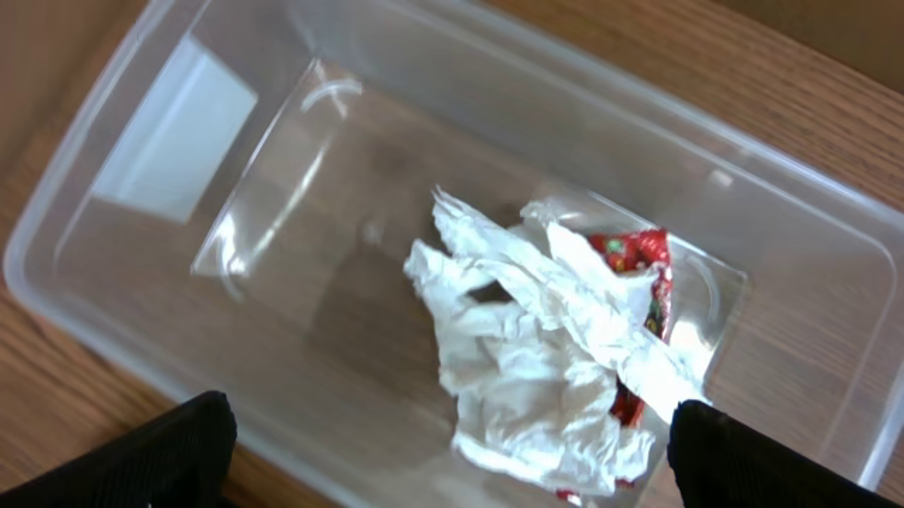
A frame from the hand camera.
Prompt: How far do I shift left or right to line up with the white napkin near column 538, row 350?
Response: Right by 4.0 cm.

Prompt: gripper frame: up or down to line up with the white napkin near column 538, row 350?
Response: Down.

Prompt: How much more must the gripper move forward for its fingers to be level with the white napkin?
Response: 10.3 cm.

